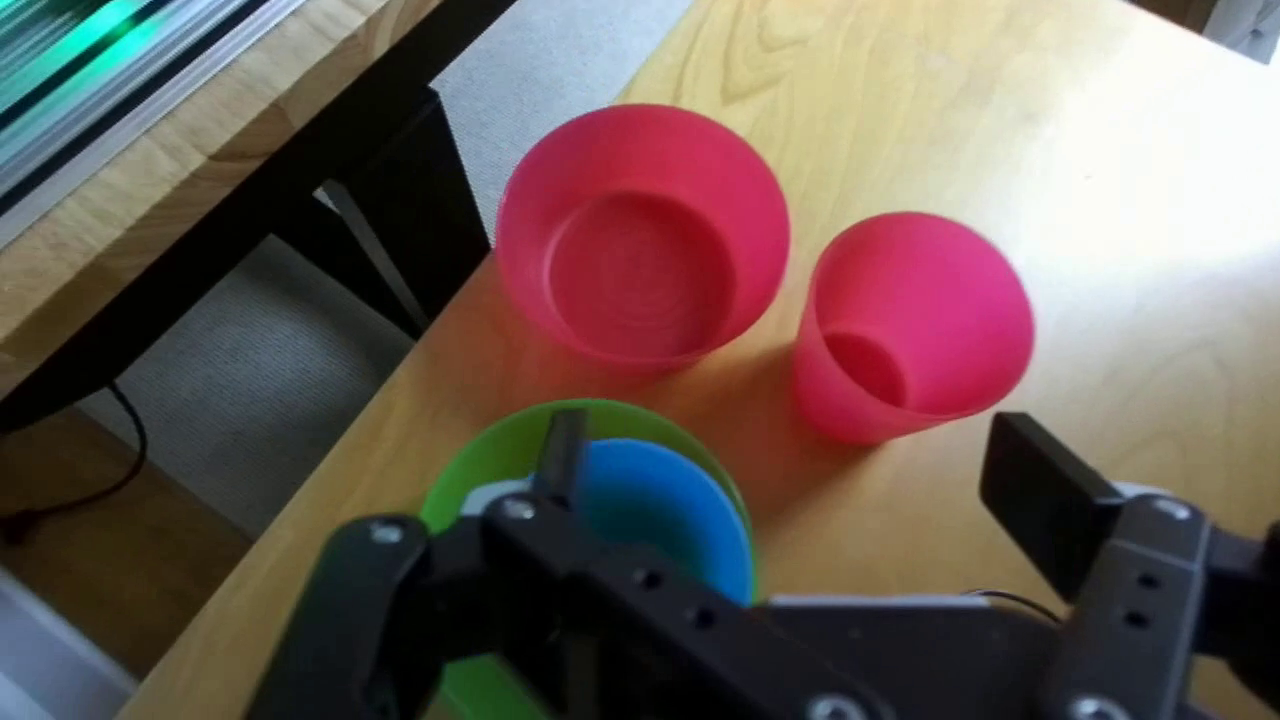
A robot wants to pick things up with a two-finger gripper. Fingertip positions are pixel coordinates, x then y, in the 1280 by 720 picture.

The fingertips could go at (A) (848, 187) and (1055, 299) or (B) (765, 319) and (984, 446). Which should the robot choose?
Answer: B

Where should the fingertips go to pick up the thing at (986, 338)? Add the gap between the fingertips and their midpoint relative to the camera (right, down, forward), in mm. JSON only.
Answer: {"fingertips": [[801, 260], [994, 424]], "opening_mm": 90, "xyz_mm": [91, -8, 268]}

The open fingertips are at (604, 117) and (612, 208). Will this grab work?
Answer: Yes

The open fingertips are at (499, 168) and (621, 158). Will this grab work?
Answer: No

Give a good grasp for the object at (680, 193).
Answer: [[457, 252], [584, 244]]

